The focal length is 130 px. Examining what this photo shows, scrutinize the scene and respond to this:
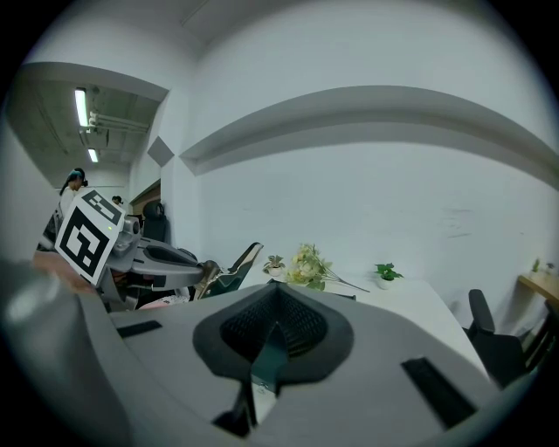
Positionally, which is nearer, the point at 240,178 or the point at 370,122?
the point at 370,122

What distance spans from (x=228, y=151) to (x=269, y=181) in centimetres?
39.4

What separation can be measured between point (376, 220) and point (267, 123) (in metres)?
0.666

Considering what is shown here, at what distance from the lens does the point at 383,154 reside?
40.8cm

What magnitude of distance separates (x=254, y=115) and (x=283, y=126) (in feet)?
0.514

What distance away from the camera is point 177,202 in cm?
86.2

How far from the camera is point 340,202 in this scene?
1.678 feet

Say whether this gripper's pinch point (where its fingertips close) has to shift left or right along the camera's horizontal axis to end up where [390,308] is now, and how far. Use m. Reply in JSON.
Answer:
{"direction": "right", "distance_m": 0.339}

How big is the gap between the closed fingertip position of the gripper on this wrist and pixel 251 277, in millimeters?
483

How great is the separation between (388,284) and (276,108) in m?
0.812

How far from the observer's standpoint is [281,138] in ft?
1.953

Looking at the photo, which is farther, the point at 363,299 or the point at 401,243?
the point at 401,243

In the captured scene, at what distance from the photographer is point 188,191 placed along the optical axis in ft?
3.032

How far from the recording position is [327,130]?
0.496 m

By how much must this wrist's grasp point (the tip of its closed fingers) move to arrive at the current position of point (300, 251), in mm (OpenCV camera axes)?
(91, 74, 452)

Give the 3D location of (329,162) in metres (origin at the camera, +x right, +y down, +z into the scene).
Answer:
(0.207, -0.248, 0.511)

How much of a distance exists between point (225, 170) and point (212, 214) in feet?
1.069

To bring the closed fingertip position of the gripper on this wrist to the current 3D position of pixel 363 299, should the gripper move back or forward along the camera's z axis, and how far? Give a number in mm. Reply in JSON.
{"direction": "forward", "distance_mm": 252}

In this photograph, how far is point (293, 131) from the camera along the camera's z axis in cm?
56.4

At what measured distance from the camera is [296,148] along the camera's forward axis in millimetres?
569

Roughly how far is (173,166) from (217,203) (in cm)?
49.5

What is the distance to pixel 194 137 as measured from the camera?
694mm

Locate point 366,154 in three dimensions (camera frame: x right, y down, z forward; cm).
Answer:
(34.3, -27.0, 44.0)

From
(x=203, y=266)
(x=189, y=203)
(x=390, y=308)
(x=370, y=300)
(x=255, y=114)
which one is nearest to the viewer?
(x=203, y=266)

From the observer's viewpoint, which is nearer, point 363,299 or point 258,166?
point 363,299

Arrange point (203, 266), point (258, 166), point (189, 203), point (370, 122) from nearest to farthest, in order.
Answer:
point (203, 266) → point (370, 122) → point (258, 166) → point (189, 203)

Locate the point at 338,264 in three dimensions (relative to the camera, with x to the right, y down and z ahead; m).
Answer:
(0.253, 0.187, 0.537)
